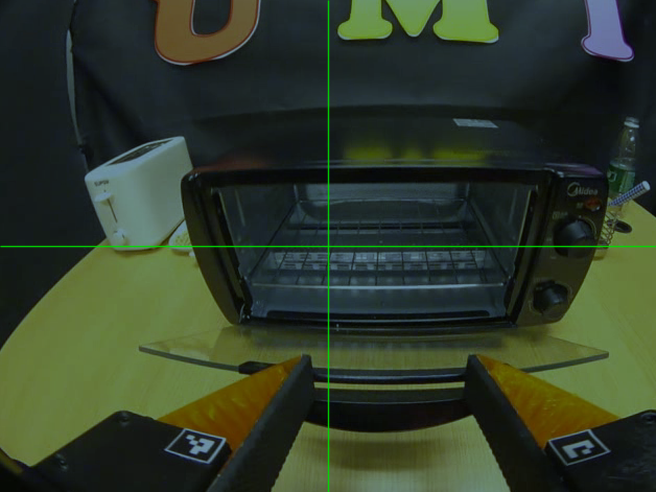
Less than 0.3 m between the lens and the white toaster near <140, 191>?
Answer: No.
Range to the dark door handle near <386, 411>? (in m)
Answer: About 0.13 m.
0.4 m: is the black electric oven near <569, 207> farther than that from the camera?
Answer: No.
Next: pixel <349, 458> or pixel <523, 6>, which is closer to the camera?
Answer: Pixel <349, 458>.
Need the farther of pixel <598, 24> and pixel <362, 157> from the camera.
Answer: Pixel <598, 24>.
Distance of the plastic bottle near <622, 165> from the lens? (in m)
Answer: About 0.36 m.
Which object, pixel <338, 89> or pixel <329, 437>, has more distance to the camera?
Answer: Pixel <338, 89>.
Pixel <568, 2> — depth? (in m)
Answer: About 0.37 m.
